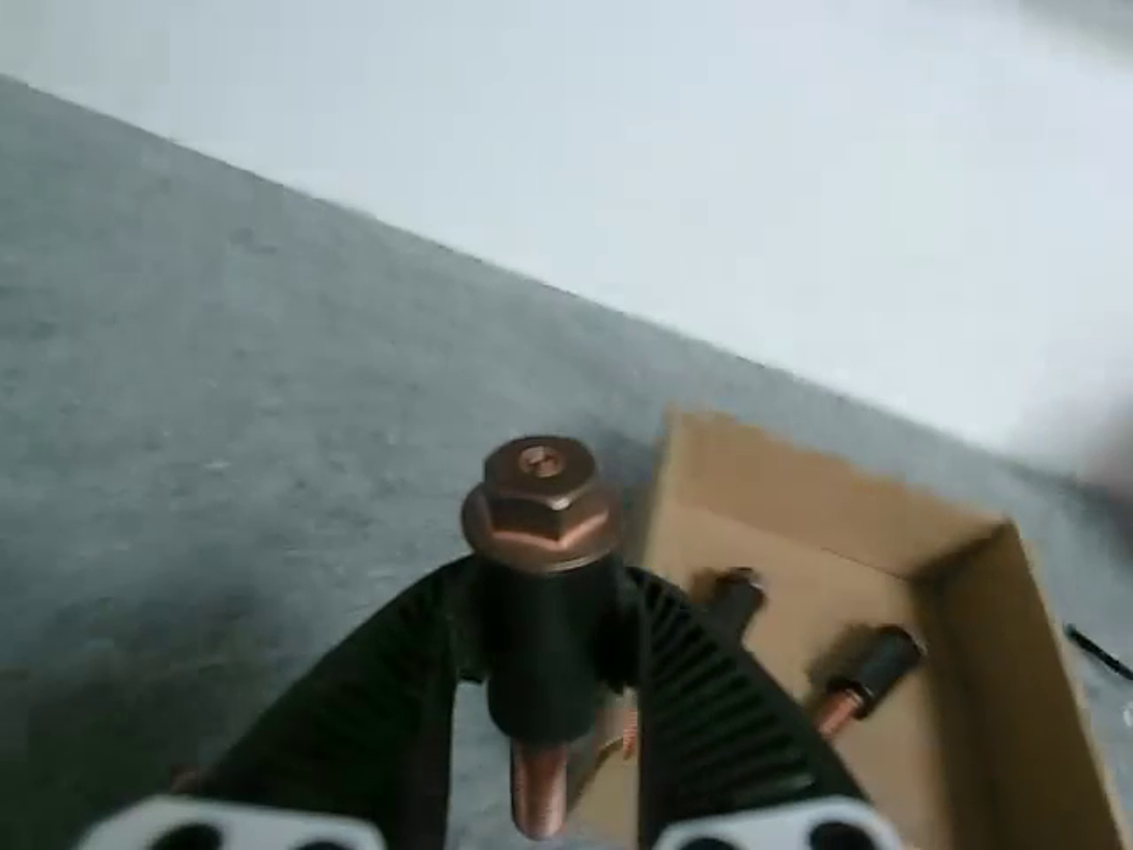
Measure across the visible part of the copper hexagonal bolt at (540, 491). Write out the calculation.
Physical size: about 2.0 cm
Edges: (540, 436), (540, 571)
Size in the image = 571 - 436 = 135 px
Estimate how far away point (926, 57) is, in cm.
35.0
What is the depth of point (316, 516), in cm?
28.4
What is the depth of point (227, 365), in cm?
33.0
